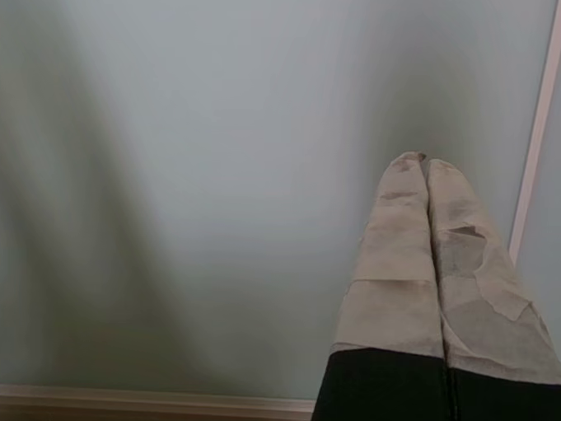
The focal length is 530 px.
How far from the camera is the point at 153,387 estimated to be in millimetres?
847

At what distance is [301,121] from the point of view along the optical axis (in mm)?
535

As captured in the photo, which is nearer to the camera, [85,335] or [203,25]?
[203,25]

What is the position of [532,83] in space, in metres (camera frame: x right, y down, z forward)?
(0.234, -0.119, 0.461)

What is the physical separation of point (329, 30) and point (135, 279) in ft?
1.347

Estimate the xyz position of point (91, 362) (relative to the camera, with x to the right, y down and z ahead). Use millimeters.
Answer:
(-272, 223, 831)

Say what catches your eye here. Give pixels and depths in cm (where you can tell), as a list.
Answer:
- door glass [212, 151]
- bottom rail [91, 399]: 86.9 cm

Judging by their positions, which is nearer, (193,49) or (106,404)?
(193,49)

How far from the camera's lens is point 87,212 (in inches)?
25.94

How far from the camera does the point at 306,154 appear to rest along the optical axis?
0.556 meters

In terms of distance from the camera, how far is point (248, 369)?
784mm

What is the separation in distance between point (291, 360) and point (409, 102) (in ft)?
1.381

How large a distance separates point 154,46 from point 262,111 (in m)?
0.115

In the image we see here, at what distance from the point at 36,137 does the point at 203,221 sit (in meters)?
0.192

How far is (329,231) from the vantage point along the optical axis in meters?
0.610

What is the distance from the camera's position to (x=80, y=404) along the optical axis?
874 mm

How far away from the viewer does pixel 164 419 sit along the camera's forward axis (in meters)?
0.864
